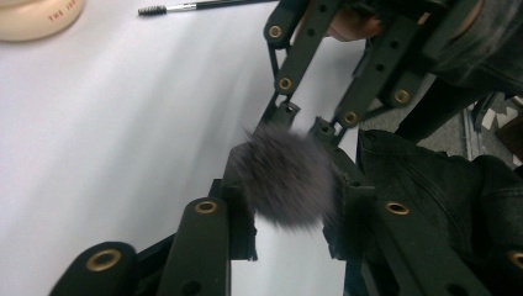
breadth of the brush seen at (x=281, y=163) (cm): 2.8
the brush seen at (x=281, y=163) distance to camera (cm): 8.0
